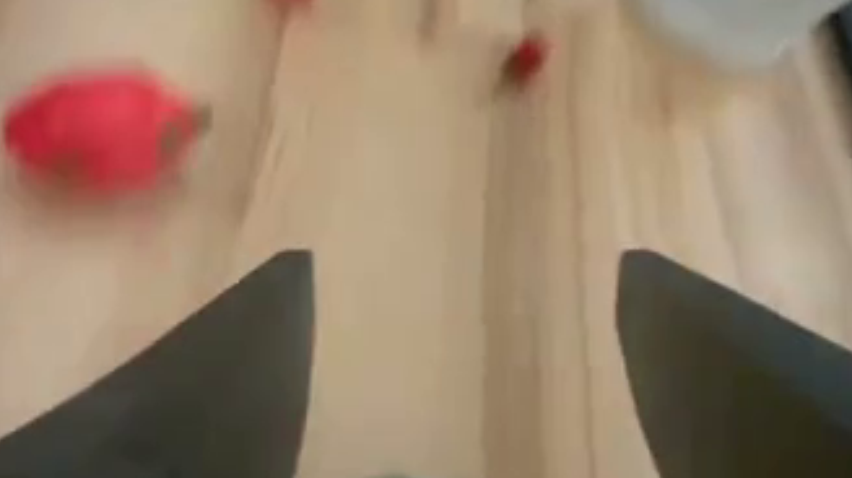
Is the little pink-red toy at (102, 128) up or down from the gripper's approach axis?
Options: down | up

down

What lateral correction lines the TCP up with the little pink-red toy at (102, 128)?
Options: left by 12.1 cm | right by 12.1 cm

left by 12.1 cm

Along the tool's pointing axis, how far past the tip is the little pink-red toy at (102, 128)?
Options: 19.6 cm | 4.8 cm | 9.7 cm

19.6 cm

